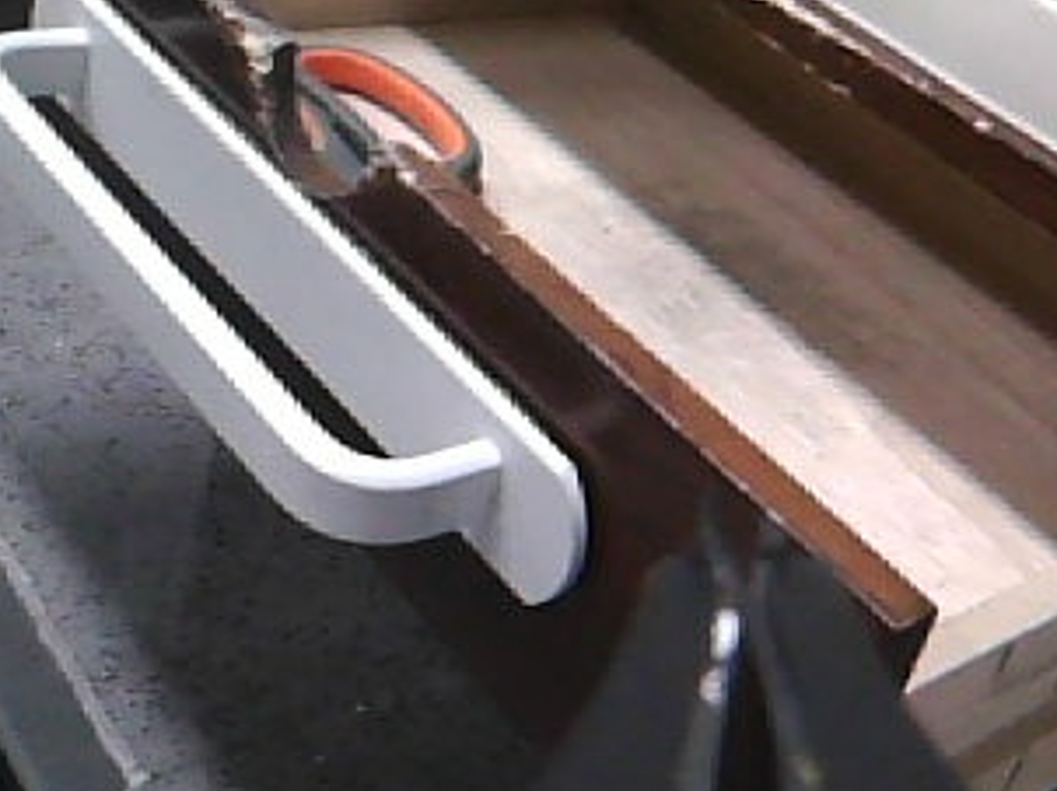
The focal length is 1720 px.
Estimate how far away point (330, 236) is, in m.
0.31
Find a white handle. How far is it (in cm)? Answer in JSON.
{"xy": [488, 477], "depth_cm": 28.1}
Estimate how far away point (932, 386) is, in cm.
42.9
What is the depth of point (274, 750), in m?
0.41
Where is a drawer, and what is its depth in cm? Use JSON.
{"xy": [729, 271], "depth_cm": 44.8}
